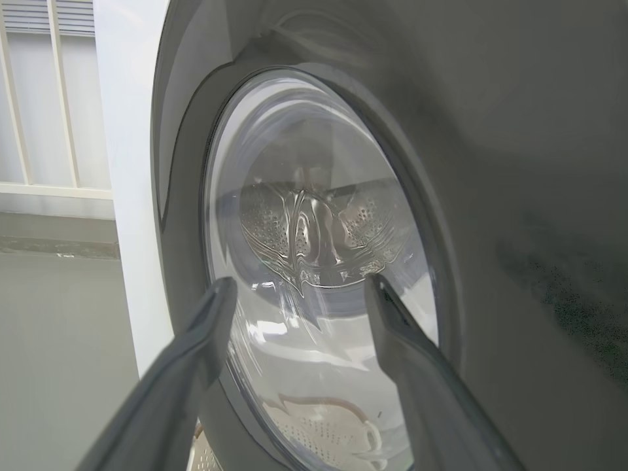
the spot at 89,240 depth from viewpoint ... 120 centimetres
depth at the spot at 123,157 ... 37 centimetres
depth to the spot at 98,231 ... 126 centimetres
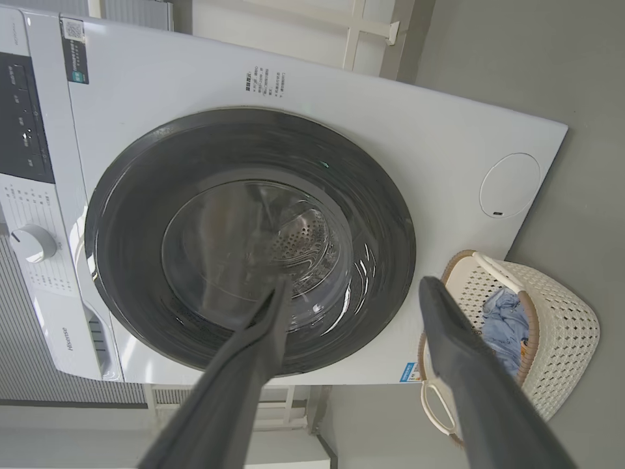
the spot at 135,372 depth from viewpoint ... 60 centimetres
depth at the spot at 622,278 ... 36 centimetres
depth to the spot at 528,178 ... 47 centimetres
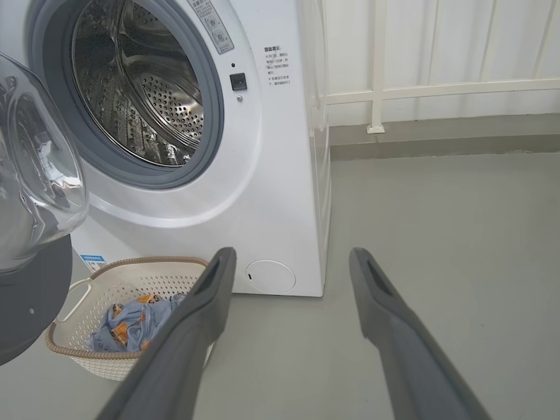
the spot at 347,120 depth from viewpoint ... 120 centimetres
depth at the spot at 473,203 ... 83 centimetres
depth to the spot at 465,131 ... 110 centimetres
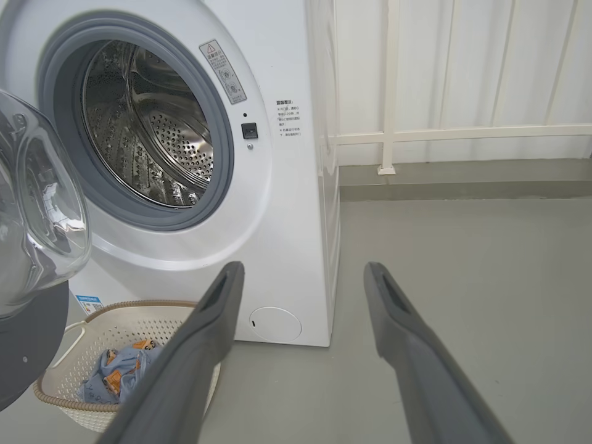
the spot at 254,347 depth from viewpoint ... 64 centimetres
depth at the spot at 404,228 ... 101 centimetres
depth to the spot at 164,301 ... 61 centimetres
